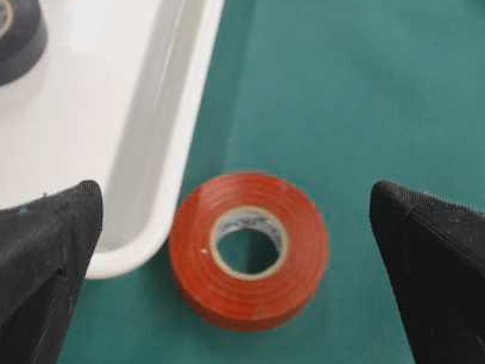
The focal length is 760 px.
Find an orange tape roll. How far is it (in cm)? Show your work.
Location: (237, 201)
Edges: (248, 173), (248, 331)
Size in pixels = 331 − 173 = 158 px
Physical size ≈ 7.6 cm
Depth = focal length × physical size / size in pixels = 760 × 7.6 / 158 = 36.6 cm
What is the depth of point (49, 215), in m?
0.13
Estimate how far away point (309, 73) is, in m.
0.42
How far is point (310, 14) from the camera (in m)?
0.44
